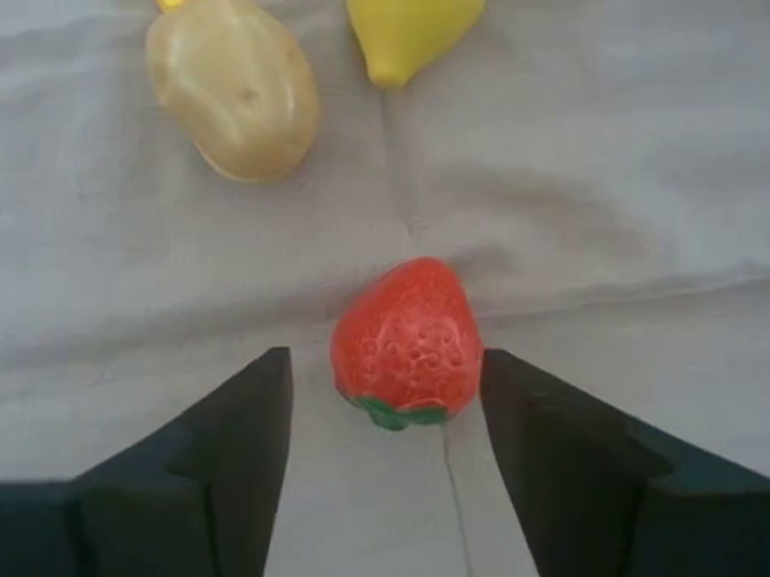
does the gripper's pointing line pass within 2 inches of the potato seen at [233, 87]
No
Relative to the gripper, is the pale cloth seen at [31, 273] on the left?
Yes
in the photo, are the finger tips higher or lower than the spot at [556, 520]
Higher
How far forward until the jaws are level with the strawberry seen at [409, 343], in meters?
0.030 meters
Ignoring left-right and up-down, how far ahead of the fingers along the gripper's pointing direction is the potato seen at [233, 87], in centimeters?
5.9 centimeters
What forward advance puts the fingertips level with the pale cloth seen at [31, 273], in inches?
2.9 inches
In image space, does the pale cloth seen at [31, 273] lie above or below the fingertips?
Above
